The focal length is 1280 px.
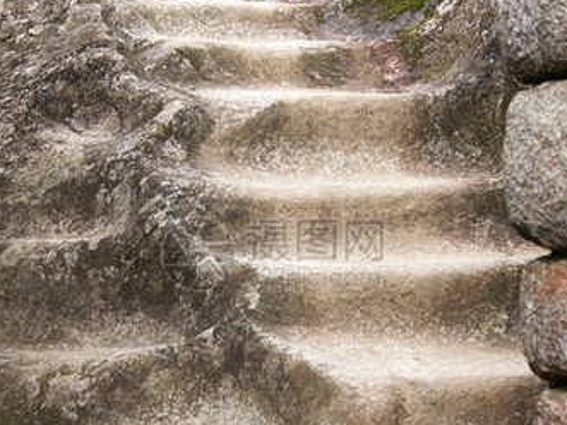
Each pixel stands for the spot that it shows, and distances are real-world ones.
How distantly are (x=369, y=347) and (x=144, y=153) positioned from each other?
49.6 inches

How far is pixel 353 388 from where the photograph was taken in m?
3.52

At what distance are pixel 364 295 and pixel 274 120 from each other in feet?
3.44

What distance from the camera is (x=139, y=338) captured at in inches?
161

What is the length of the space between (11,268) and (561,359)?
2.30m

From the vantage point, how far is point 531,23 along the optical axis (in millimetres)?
2671

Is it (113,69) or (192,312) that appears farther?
(113,69)

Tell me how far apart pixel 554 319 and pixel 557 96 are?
455 millimetres

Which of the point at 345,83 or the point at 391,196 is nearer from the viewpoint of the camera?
the point at 391,196

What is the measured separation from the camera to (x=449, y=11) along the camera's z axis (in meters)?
5.19

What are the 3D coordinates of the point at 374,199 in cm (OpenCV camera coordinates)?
(31, -4, 433)

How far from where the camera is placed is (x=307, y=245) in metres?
4.25

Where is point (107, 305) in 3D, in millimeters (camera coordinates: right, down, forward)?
(-585, 310, 4222)

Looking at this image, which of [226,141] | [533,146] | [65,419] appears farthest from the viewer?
[226,141]

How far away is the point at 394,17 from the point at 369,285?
6.01 ft

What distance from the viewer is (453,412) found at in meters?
3.48

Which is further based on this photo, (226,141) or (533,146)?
(226,141)

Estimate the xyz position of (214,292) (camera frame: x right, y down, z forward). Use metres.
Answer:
(-0.22, 0.25, 4.06)

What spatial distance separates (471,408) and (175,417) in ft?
2.95

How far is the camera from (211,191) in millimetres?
4382

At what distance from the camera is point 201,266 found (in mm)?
4124

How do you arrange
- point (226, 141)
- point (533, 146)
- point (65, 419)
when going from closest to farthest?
point (533, 146)
point (65, 419)
point (226, 141)

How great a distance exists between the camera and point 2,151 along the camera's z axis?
4.85m
